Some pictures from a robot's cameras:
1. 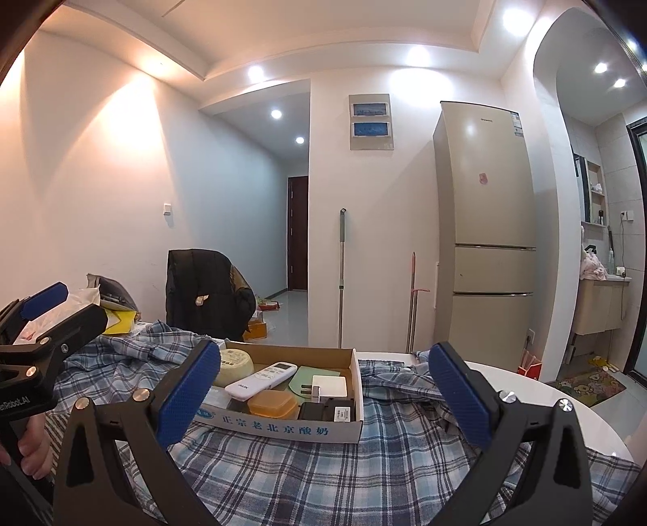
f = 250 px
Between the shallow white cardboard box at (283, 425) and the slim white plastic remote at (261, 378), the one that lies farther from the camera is the slim white plastic remote.
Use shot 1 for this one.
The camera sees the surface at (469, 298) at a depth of 114 cm.
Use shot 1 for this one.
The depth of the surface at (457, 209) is 111 cm.
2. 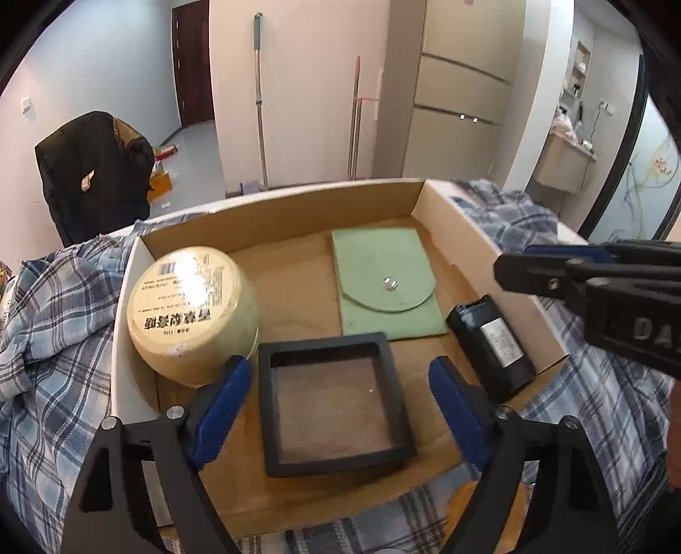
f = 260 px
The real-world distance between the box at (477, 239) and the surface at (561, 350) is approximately 10 cm.
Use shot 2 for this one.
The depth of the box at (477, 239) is 17 cm.
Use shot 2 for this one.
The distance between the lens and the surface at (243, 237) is 19 cm.
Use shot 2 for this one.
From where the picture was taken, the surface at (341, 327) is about 16 cm away.
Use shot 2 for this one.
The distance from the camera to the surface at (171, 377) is 10 cm.
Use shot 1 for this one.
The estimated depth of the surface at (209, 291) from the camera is 150 cm.
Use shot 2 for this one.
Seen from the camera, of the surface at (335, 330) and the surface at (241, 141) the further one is the surface at (241, 141).
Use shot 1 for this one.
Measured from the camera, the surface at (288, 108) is 236 cm away.
